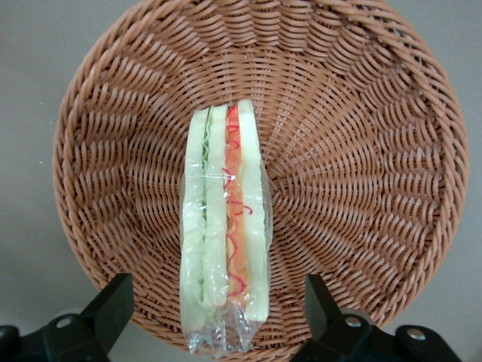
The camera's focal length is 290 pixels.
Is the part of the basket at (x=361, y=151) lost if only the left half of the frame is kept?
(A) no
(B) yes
(B) yes
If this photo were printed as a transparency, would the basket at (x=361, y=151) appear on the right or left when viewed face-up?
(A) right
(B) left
(A) right
